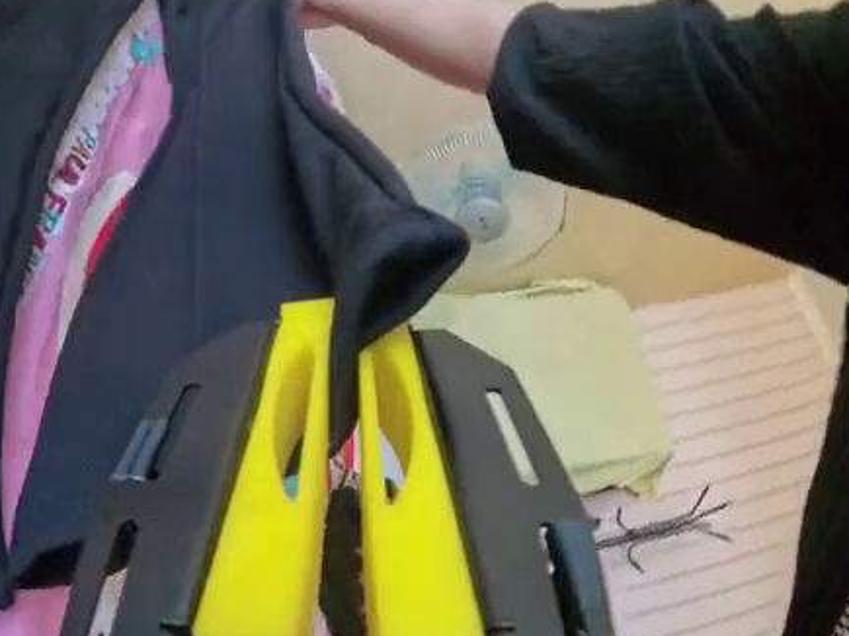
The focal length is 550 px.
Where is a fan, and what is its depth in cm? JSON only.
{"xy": [465, 176], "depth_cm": 143.5}
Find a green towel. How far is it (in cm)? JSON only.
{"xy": [576, 350], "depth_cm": 241.4}
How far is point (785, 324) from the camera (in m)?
2.59
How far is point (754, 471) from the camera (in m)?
2.25
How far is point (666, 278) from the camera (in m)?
2.63
